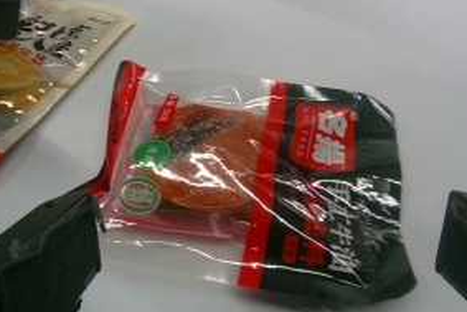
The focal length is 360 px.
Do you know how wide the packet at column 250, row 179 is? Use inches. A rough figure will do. 5 inches
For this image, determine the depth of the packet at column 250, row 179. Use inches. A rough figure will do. 6 inches
